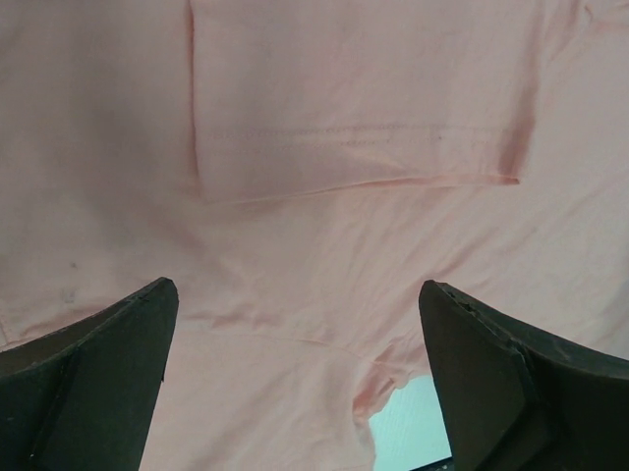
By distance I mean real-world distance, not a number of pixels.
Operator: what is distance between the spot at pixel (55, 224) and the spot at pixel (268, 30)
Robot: 111 mm
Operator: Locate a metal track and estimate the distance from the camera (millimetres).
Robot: not in view
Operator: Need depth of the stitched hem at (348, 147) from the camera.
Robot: 201 mm
